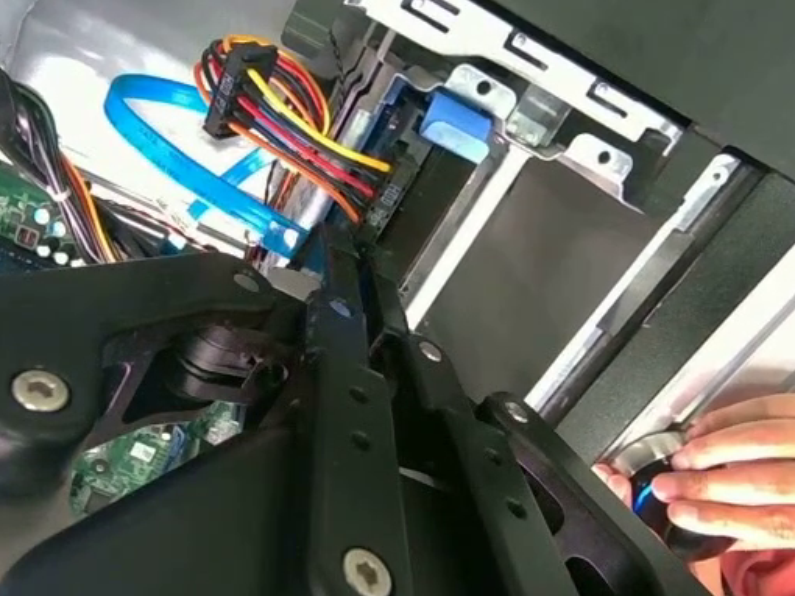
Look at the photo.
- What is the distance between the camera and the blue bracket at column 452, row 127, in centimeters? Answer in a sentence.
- In camera coordinates, the blue bracket at column 452, row 127 has a depth of 14.8 cm.
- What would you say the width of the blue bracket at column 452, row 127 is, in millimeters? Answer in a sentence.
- The blue bracket at column 452, row 127 has a width of 17 mm.
